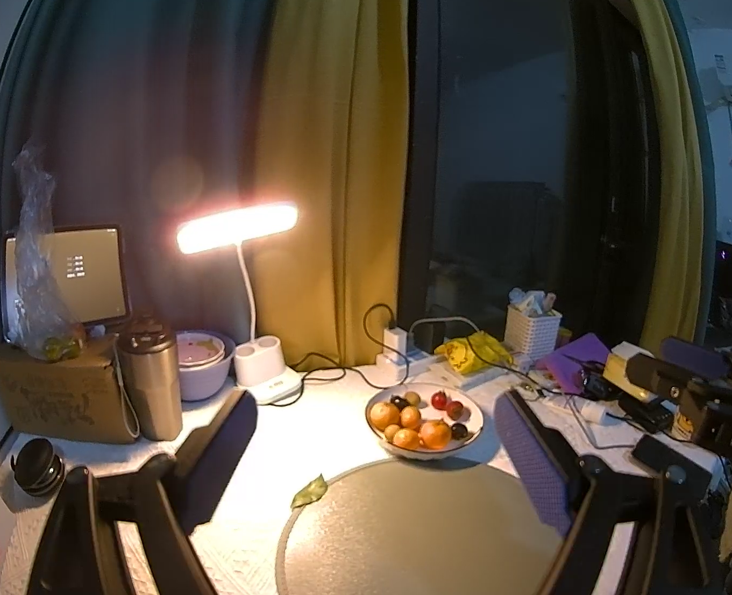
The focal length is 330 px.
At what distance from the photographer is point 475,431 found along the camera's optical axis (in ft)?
1.42

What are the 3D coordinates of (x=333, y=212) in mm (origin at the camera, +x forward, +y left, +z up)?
(543, 55, 144)

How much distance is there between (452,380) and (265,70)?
637 mm

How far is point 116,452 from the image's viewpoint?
1.067 feet

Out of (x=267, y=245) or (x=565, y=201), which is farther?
(x=565, y=201)

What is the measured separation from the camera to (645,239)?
0.81 m

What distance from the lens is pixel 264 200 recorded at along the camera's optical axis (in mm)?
495

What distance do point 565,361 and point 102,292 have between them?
0.88 m

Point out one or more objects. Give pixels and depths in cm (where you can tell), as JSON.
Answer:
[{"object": "steel tumbler", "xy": [152, 382], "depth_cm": 34.7}, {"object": "lilac bowl", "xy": [203, 384], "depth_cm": 46.8}, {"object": "lit desk lamp", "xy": [238, 226], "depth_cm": 37.7}, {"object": "lone green leaf", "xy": [310, 490], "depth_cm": 33.9}, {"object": "cardboard box", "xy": [55, 390]}, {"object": "round grey mat", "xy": [418, 551], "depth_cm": 25.8}]

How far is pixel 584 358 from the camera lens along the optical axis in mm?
584

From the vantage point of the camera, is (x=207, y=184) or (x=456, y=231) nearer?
(x=207, y=184)

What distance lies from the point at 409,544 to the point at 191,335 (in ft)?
1.62

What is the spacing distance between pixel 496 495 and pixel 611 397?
1.164ft

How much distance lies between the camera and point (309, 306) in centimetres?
58.6

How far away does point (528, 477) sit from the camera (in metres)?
0.08

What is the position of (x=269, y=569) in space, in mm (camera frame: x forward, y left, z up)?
(227, 95, -260)

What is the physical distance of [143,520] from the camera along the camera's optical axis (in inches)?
1.88

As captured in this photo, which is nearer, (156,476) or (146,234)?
(156,476)
